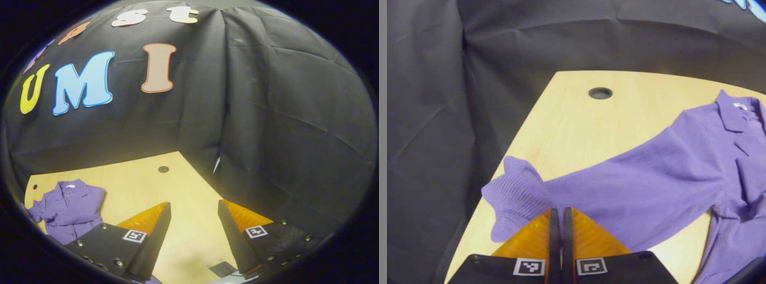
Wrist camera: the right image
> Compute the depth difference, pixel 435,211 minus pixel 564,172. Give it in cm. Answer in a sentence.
With pixel 564,172 set to zero depth, pixel 435,211 sits at 23.3 centimeters.
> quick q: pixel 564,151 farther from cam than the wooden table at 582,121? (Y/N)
N
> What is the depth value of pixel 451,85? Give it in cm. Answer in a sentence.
Pixel 451,85 lies at roughly 53.6 centimeters from the camera.
